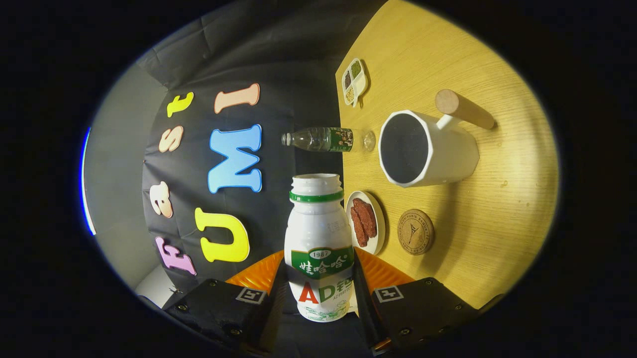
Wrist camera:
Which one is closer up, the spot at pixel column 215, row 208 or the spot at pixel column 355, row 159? The spot at pixel column 355, row 159 sits closer.
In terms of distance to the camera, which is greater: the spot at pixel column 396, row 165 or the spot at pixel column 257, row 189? the spot at pixel column 257, row 189
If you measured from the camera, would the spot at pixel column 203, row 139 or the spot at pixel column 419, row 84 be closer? The nearer one is the spot at pixel column 419, row 84.
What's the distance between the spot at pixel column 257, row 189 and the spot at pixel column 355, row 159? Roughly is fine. Looks like 17 in.
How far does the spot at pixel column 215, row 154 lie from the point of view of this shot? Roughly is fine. Its depth is about 25 in.
